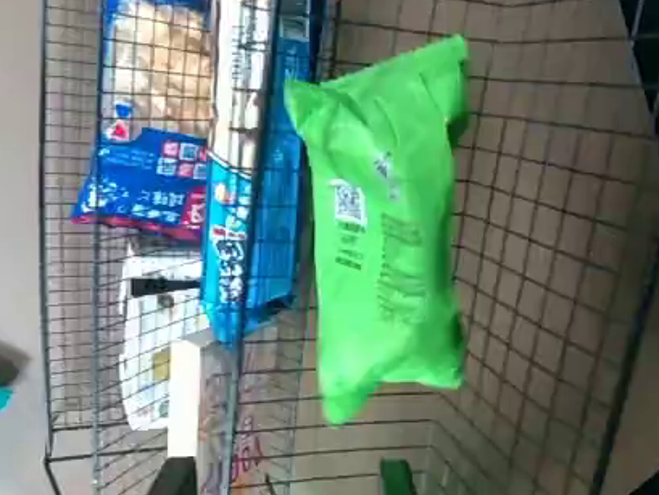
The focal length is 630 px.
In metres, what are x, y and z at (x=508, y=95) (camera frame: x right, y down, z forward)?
(0.183, -0.155, 0.643)

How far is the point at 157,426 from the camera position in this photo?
546mm

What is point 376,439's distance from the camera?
2.277ft

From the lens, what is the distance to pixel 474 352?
0.712 m

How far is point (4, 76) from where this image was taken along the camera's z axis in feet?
1.600

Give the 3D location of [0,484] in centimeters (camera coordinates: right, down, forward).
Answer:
(-30.7, 22.1, 56.9)

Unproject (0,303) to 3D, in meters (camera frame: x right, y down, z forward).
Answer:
(-0.282, 0.049, 0.529)

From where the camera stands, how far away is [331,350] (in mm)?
222

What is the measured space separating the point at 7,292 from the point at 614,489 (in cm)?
79.9

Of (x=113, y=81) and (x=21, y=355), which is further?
(x=21, y=355)

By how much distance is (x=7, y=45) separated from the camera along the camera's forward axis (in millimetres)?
484

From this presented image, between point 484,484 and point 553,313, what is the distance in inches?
9.05

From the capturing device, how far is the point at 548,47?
0.642 metres

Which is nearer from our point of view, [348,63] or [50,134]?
[50,134]

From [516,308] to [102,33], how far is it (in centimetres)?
52.8

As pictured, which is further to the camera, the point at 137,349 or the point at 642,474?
the point at 642,474

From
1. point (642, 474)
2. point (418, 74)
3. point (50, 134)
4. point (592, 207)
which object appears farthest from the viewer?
point (642, 474)

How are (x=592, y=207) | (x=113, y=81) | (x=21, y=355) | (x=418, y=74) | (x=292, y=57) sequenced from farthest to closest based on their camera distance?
(x=592, y=207)
(x=21, y=355)
(x=113, y=81)
(x=292, y=57)
(x=418, y=74)

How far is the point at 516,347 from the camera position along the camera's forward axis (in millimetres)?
732

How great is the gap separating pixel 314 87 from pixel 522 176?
523mm

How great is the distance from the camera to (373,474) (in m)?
0.702

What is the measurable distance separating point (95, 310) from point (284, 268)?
0.808ft

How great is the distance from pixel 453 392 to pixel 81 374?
402 mm
